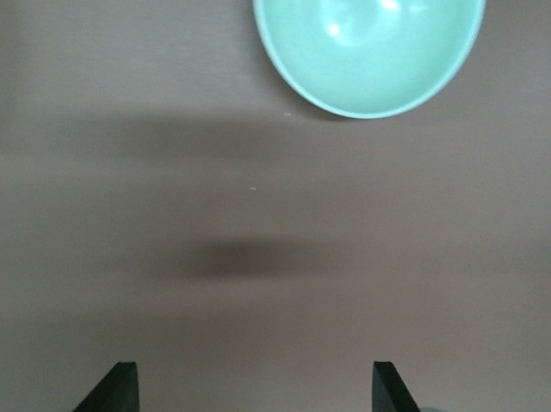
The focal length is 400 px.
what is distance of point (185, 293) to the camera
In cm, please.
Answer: About 32.5cm
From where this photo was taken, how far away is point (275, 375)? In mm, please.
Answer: About 358mm
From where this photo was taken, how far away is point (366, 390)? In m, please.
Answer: About 0.377m
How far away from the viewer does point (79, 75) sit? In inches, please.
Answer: About 10.7in
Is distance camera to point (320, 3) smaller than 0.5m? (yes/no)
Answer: Yes
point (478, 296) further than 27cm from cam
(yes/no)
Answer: Yes
